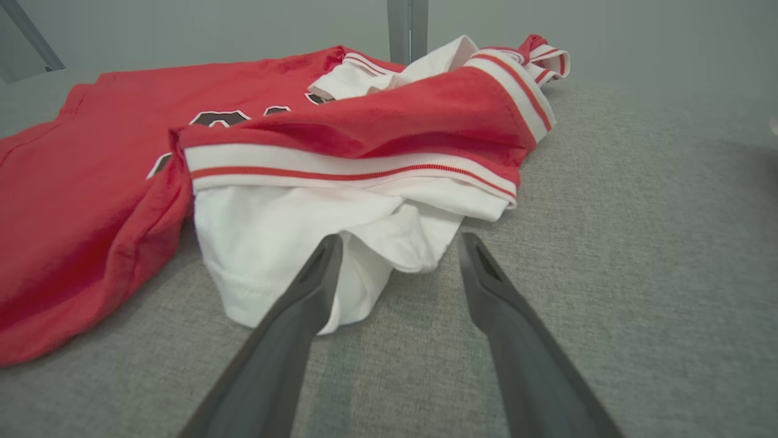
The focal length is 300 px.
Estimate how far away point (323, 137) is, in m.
0.141
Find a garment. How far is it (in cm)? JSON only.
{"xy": [371, 168], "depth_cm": 15.1}
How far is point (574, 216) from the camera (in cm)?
15.0
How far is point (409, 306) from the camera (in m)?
0.123
